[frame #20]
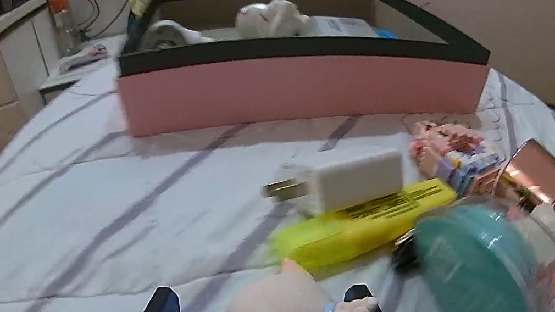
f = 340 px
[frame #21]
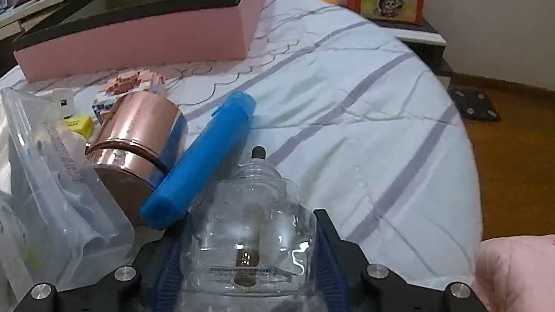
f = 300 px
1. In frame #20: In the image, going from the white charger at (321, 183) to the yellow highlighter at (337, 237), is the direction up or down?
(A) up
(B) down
B
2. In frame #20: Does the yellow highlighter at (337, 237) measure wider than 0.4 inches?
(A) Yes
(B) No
A
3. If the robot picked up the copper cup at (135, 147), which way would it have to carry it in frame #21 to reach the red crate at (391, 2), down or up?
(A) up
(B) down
A
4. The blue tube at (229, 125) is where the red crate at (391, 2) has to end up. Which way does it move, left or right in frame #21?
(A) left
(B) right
A
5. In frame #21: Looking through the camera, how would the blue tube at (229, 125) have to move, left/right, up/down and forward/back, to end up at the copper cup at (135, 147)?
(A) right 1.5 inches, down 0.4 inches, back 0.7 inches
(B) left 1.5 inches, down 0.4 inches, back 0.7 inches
B
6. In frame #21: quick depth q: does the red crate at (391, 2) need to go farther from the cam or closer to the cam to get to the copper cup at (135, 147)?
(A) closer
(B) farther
A
